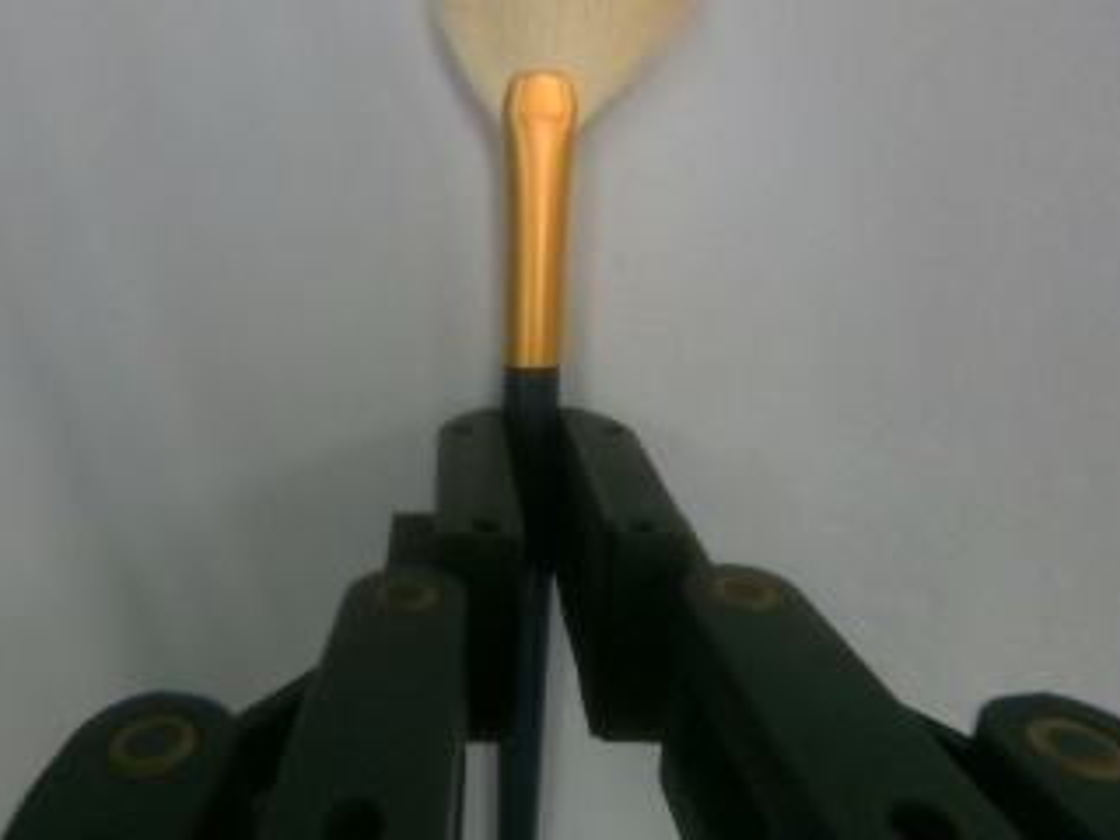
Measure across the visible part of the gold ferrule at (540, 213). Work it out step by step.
Real size ≈ 3.3 cm
Edge pixels: (540, 75), (540, 365)
Size in pixels = 365 - 75 = 290 px
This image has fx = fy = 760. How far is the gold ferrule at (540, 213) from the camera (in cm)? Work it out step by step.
Depth = focal length * real size / size in pixels = 760 * 3.3 / 290 = 8.6 cm
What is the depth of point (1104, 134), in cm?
10.2
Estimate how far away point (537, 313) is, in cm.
9.9
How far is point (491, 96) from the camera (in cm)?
8.8
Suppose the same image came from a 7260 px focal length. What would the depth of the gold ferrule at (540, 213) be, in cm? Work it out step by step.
Depth = focal length * real size / size in pixels = 7260 * 3.3 / 290 = 82.6 cm
